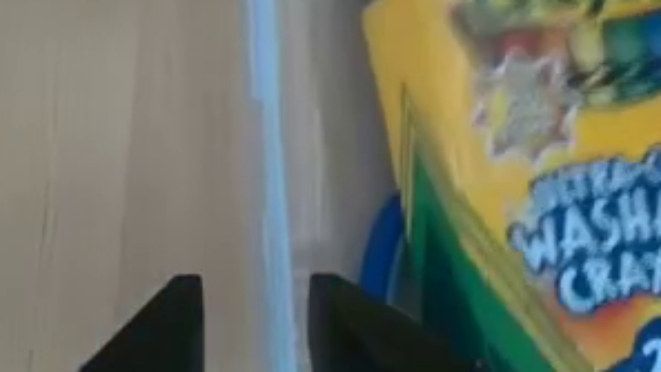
**Pixel (148, 121) — depth (cm)? Roughly is fine. Number only.**
16

**Range to pixel (257, 128) (cm)? Roughly is fine. Number only.**
17

**Estimate depth: pixel (230, 299). Report lengths in cm. Roughly is fine. Number only.**
17

**Depth of pixel (257, 317) from the viewer (cm)? Roughly is fine. Number only.**
17

**Using depth, how far is pixel (230, 299) from pixel (257, 128) (cm)? Roughly is fine. Number only.**
4

**Report the depth value at pixel (406, 72). Report lengths in cm. Roughly is fine. Number only.**
15

**Pixel (533, 65) — depth (cm)? Roughly is fine. Number only.**
15

**What's the distance to pixel (3, 74) from the camera position (cm)? Roughly is fine. Number only.**
15

